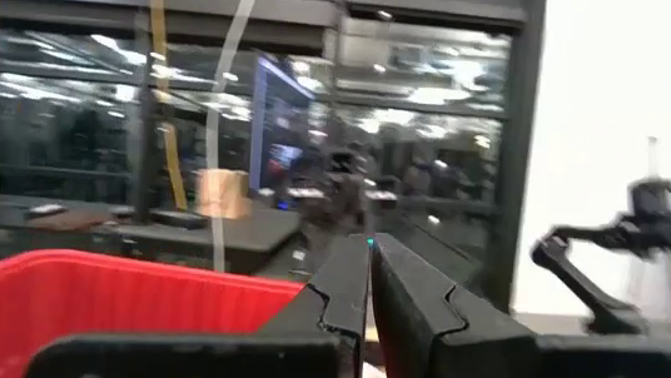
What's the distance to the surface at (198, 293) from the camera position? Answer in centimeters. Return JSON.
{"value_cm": 62.0}
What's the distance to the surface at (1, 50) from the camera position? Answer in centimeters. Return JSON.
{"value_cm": 333.0}
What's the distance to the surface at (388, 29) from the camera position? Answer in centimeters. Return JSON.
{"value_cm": 352.1}
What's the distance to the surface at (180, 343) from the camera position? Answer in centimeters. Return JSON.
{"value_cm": 3.5}
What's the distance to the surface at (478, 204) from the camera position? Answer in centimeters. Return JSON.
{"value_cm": 366.7}
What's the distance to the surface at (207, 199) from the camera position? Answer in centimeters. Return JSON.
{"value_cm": 134.9}
